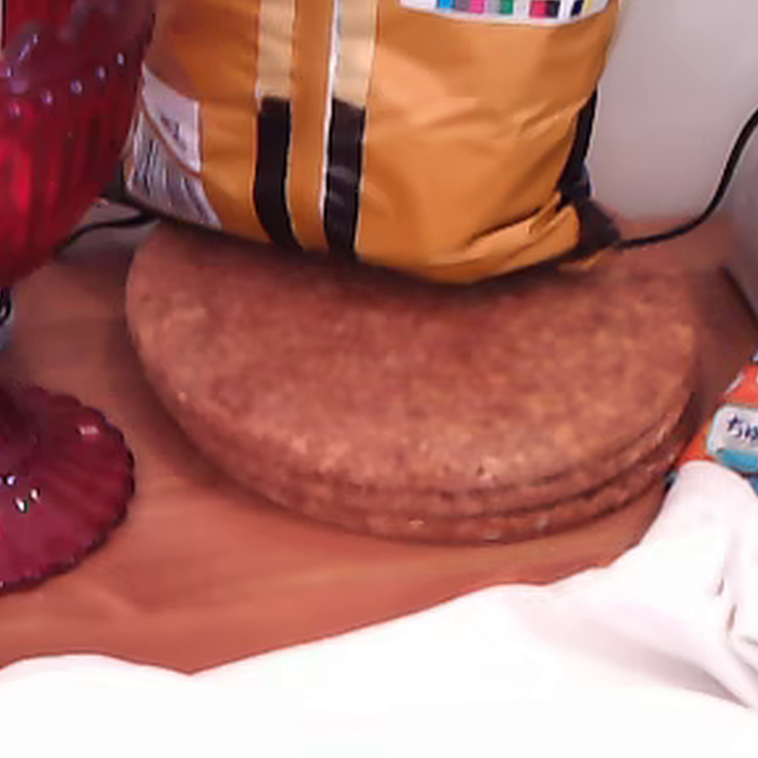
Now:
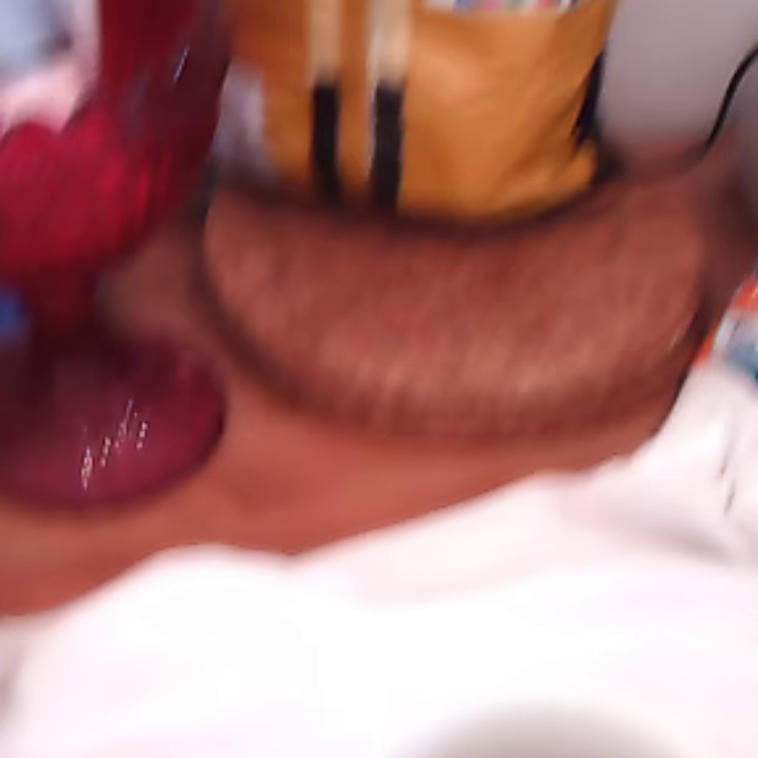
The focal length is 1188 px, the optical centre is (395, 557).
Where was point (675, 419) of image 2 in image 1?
[661, 526]
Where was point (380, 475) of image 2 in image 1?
[311, 571]
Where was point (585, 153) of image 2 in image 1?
[571, 208]
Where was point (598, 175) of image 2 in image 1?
[585, 234]
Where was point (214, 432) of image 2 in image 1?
[115, 516]
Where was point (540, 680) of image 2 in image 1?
out of view
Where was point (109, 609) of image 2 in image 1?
out of view
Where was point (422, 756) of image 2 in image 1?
out of view
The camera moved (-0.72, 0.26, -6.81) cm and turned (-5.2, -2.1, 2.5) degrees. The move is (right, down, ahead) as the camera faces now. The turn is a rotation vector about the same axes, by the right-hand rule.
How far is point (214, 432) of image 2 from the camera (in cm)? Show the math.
Match in image 1: (115, 516)
Lens distortion: small
Corrected for the turn = (115, 516) rotated by (5.2, 2.1, -2.5) degrees = (155, 420)
Parallax in x = 155 − 214 = -59 px
Pixels from centre = 155 − 395 = -240 px
Depth = (focal length × move right − pixels from centre × move ahead) ÷ parallax = (1188 × (-0.72) − (-240) × (-6.81)) ÷ (-59) = (-855.36 − 1634.4) ÷ (-59) = -2489.76 ÷ (-59) = 42.2 cm
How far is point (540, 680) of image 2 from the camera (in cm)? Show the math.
Match in image 1: out of view, so can't triangulate
Depth ≈ 34.4 cm
